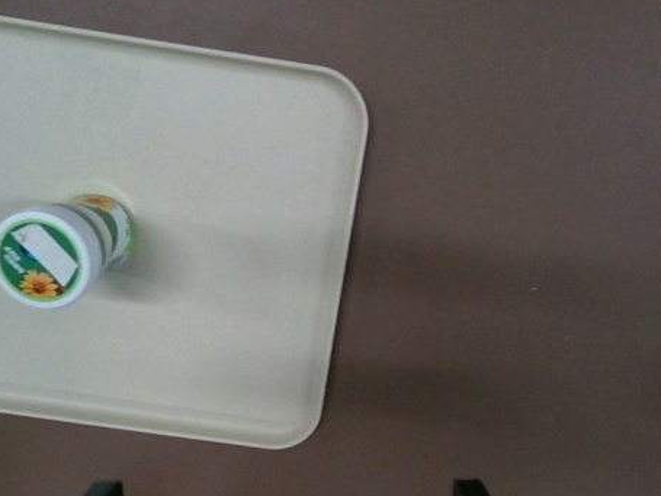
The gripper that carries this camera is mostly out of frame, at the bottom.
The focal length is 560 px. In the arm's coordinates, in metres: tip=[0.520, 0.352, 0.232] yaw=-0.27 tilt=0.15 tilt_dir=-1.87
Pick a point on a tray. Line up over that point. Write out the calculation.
Tray: pixel (233, 160)
Where the gripper would land: (314, 272)
Error right in the image ≈ -0.050 m
Error up in the image ≈ 0.076 m
Image right, in the arm's axes = (cos(yaw), sin(yaw)) = (cos(-0.27), sin(-0.27)) = (0.964, -0.267)
Image up, in the arm's axes = (-sin(yaw), cos(yaw)) = (0.267, 0.964)
Move = error right * image right + error up * image up = -0.050 * (0.964, -0.267) + 0.076 * (0.267, 0.964) = (-0.028, 0.087) m
Goal = tip + move = (0.520, 0.352) + (-0.028, 0.087) = (0.492, 0.439) m
Distance to move = sqrt((-0.028)^2 + 0.087^2) = 0.091 m
Lined up to begin with (within 0.02 m)? 0.091 >= 0.02, so no
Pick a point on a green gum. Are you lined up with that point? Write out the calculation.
Green gum: pixel (51, 252)
Where the gripper would land: (314, 272)
Error right in the image ≈ -0.129 m
Error up in the image ≈ 0.038 m
Image right, in the arm's axes = (cos(yaw), sin(yaw)) = (cos(-0.27), sin(-0.27)) = (0.964, -0.267)
Image up, in the arm's axes = (-sin(yaw), cos(yaw)) = (0.267, 0.964)
Move = error right * image right + error up * image up = -0.129 * (0.964, -0.267) + 0.038 * (0.267, 0.964) = (-0.114, 0.071) m
Goal = tip + move = (0.520, 0.352) + (-0.114, 0.071) = (0.406, 0.423) m
Distance to move = sqrt((-0.114)^2 + 0.071^2) = 0.134 m
Lined up (within 0.02 m)? 0.134 >= 0.02, so no
